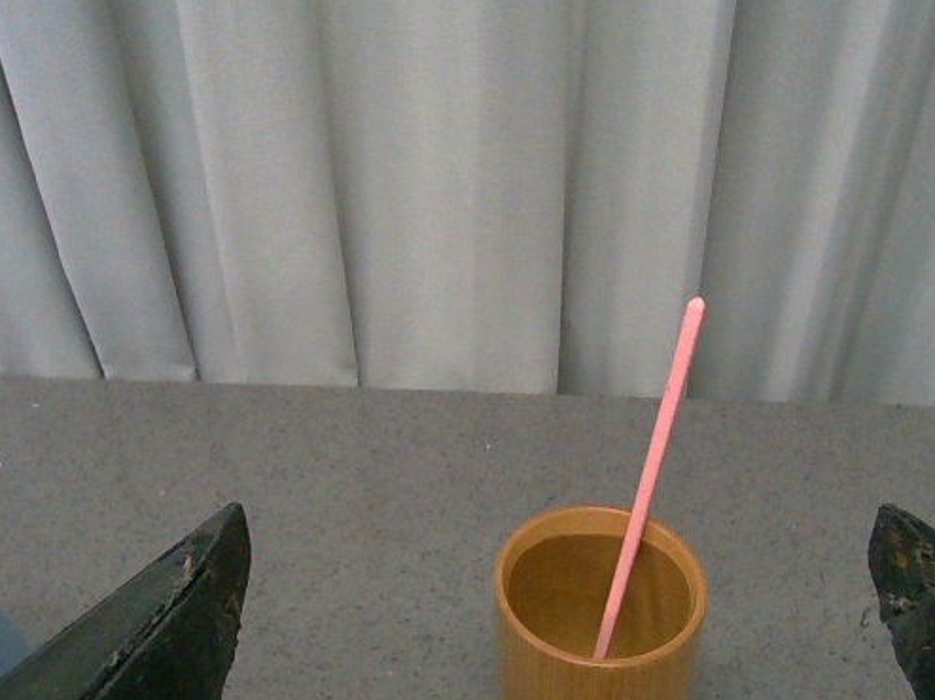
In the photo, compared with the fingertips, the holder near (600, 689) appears lower.
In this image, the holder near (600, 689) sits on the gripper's right.
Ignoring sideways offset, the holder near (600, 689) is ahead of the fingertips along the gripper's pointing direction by 9.9 cm.
